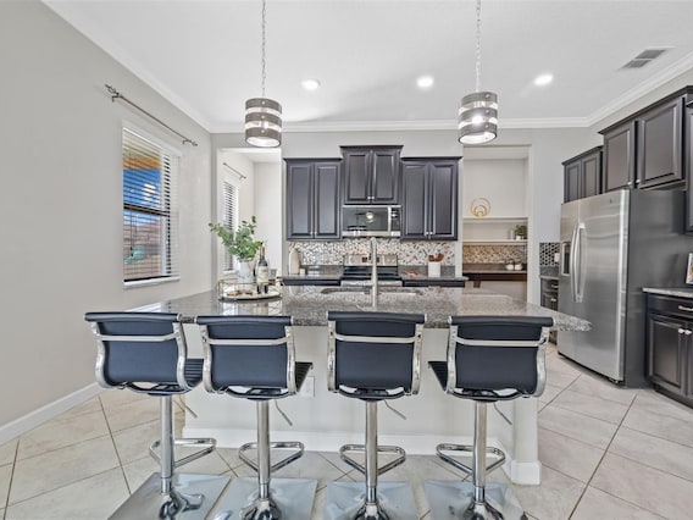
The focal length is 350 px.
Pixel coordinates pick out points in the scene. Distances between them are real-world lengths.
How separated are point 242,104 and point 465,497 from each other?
4.55m

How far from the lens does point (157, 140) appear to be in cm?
393

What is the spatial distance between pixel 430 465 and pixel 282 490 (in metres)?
0.82

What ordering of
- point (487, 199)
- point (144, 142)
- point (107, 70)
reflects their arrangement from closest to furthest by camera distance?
point (107, 70)
point (144, 142)
point (487, 199)

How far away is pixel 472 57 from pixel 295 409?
3425 mm

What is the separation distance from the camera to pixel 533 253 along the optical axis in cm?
486

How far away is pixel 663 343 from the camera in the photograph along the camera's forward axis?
299 centimetres

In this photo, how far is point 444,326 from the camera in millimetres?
1527

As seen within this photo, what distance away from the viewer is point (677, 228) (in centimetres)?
312

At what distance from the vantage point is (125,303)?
3382 mm

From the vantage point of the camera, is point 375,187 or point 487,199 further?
point 487,199

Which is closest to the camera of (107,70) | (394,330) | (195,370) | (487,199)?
(394,330)

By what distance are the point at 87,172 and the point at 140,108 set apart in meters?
1.02

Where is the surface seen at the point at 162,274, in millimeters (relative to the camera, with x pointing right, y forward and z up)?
(-2158, 4177, -166)

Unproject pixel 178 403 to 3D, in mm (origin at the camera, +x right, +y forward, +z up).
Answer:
(-1359, 2877, -1162)

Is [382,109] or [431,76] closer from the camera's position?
[431,76]

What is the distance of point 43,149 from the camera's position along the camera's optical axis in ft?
8.34

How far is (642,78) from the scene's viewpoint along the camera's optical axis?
375cm

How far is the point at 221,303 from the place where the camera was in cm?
206

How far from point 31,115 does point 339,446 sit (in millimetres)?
3028

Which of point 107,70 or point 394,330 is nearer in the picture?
point 394,330

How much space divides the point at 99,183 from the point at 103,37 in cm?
125

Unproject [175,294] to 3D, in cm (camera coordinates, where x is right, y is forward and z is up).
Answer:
(-206, 426, -42)
